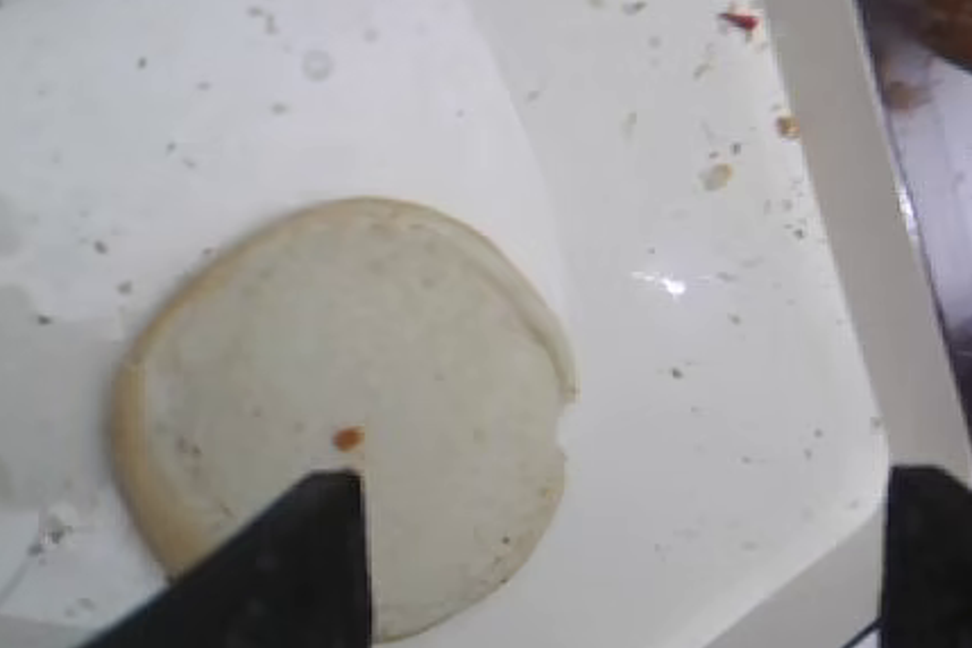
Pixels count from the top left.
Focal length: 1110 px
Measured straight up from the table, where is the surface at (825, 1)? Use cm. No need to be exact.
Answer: approx. 2 centimetres
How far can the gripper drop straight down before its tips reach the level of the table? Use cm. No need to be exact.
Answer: approx. 13 centimetres
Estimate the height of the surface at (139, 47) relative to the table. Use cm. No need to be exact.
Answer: approx. 0 centimetres
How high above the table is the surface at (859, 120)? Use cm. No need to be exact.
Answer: approx. 2 centimetres
